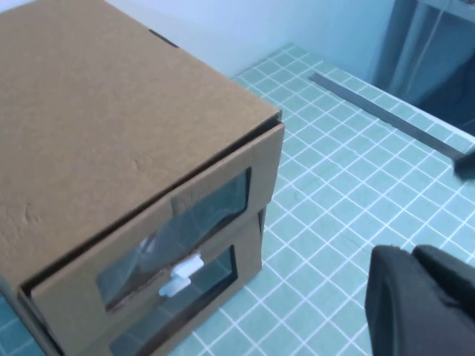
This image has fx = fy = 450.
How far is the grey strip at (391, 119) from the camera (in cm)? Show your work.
True span ≈ 34.3 cm
Edge pixels: (312, 75), (461, 158)
Span in the image = √((461 − 312)² + (158 − 75)²) = 171 px
Depth = focal length × true span / span in the image = 450 × 34.3 / 171 = 90.3 cm
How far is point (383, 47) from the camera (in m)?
1.35
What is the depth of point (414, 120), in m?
0.88
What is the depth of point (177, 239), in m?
0.42
